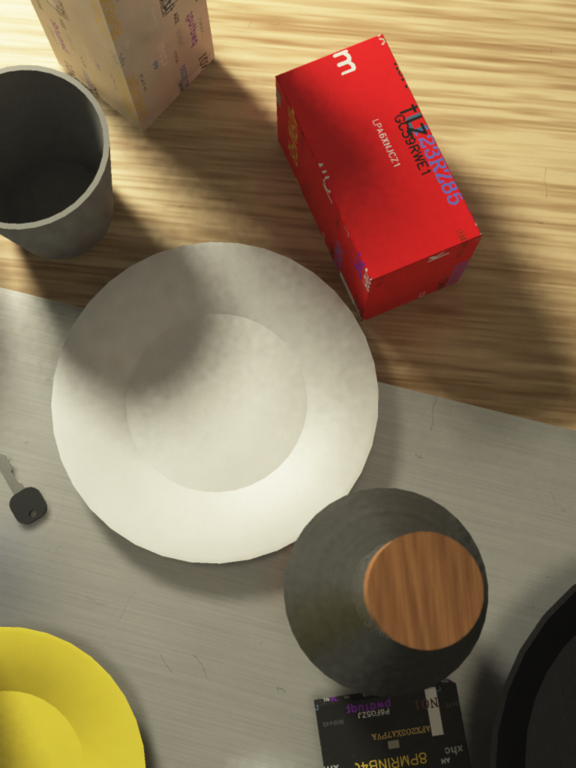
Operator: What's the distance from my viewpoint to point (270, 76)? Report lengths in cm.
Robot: 61.4
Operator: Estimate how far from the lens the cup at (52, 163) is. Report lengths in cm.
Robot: 59.9
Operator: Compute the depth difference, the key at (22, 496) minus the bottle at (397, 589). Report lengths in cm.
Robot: 30.4
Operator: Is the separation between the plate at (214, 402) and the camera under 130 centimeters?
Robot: yes
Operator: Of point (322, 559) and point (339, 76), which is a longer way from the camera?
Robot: point (339, 76)
